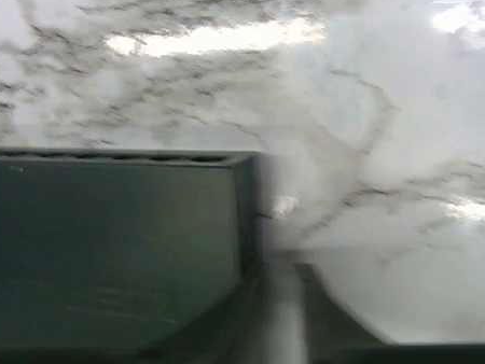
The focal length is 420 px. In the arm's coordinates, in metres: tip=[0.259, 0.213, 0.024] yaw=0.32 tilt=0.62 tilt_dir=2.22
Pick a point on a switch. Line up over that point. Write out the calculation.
Switch: at (92, 251)
Where the gripper would land: (288, 264)
Offset right in the image ~ -0.061 m
Offset up in the image ~ 0.011 m
Image right, in the arm's axes = (cos(yaw), sin(yaw)) = (cos(0.32), sin(0.32)) = (0.949, 0.315)
Image up, in the arm's axes = (-sin(yaw), cos(yaw)) = (-0.315, 0.949)
Move = offset right * image right + offset up * image up = -0.061 * (0.949, 0.315) + 0.011 * (-0.315, 0.949) = (-0.061, -0.009) m
Goal = tip + move = (0.259, 0.213) + (-0.061, -0.009) = (0.198, 0.204) m
Distance to move = sqrt((-0.061)**2 + (-0.009)**2) = 0.062 m
Lined up before the move (within 0.02 m)? 0.062 >= 0.02, so no
